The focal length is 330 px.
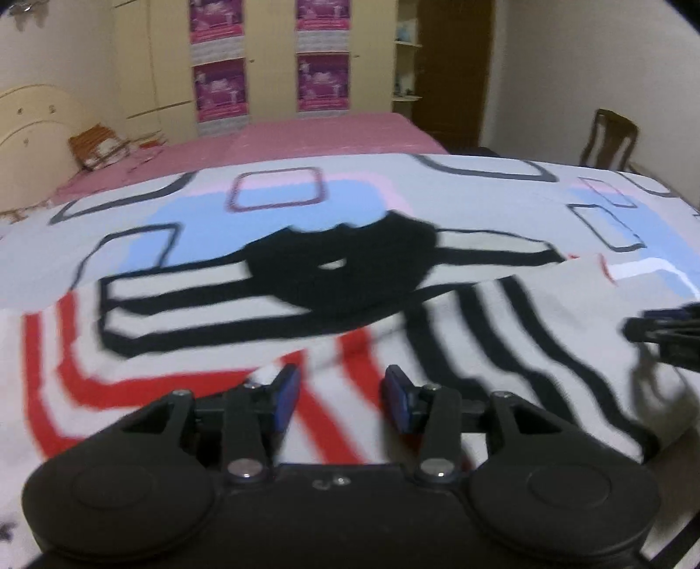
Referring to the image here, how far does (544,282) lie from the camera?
215mm

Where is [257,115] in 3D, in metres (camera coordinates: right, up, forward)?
(-0.611, 1.314, 2.035)

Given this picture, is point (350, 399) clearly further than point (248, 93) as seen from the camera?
No

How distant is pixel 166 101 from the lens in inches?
69.87

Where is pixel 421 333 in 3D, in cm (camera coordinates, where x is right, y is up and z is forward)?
(4.4, -2.0, 17.6)

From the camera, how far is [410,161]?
0.416 metres

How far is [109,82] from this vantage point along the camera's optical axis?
4.576 feet

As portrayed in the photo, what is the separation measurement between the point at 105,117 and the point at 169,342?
2.258 m

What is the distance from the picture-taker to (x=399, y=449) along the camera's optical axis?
12.9 centimetres

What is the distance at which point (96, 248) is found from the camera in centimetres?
26.5

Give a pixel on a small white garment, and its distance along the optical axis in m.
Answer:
[228,307], 0.201 m

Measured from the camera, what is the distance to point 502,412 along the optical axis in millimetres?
83

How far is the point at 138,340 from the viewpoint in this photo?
0.175 metres

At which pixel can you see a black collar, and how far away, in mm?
(346, 272), 225 mm

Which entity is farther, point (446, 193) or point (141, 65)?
point (141, 65)

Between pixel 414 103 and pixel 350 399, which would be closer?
pixel 350 399

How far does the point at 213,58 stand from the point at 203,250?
228.0 centimetres

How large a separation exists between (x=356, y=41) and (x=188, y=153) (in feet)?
4.803

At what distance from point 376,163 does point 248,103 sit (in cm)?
209.1

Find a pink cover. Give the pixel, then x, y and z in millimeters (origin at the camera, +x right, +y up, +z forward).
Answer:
(306,131), at (-171, 792, 1415)
